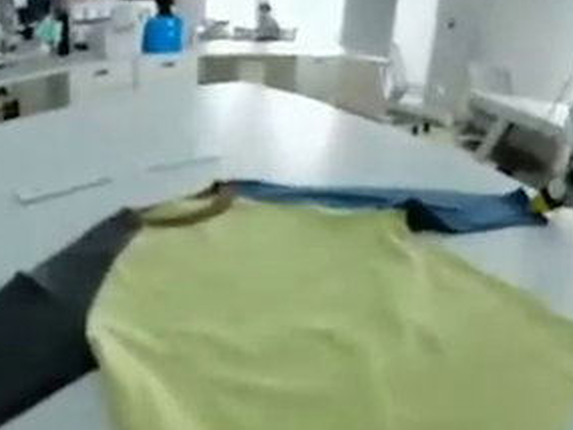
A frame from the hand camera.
the surface at (433, 137) depth value: 116.4 inches.
distance to the surface at (222, 147) minus distance to the surface at (47, 290): 14.1 inches.
farther item, the surface at (338, 9) vs the surface at (356, 406): The surface at (338, 9).
